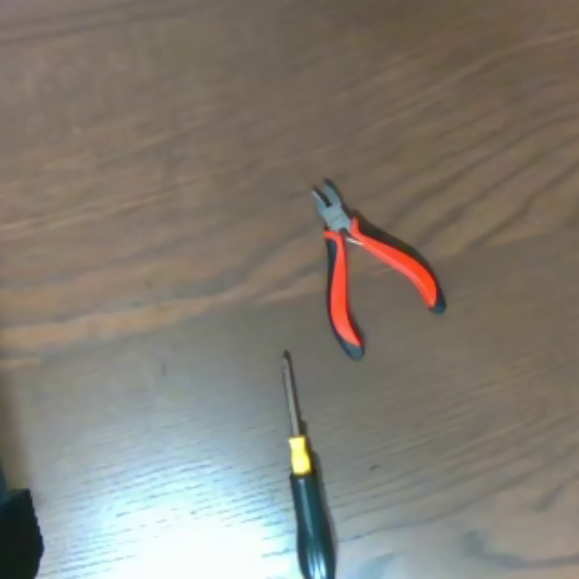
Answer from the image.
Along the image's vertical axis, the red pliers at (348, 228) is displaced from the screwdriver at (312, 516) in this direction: up.
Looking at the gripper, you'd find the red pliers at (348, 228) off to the right in this shot.
